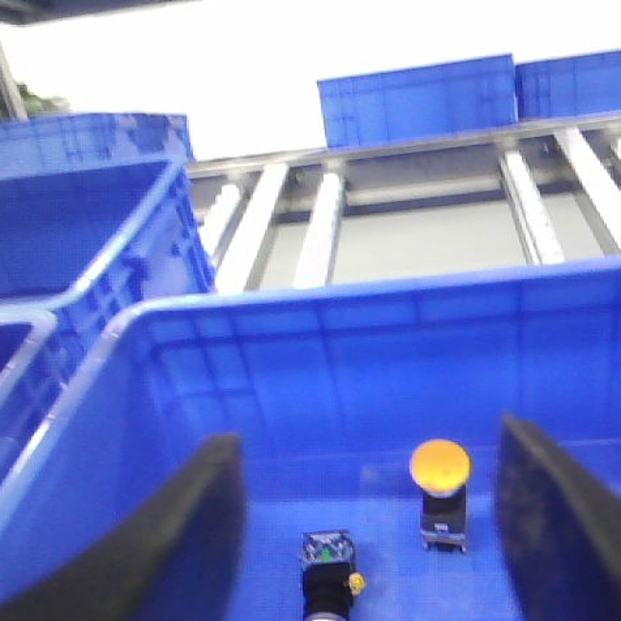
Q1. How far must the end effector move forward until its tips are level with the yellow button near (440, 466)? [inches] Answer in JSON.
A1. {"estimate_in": 9.6}

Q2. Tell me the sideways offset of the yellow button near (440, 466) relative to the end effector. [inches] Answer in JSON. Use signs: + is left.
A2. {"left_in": -2.0}

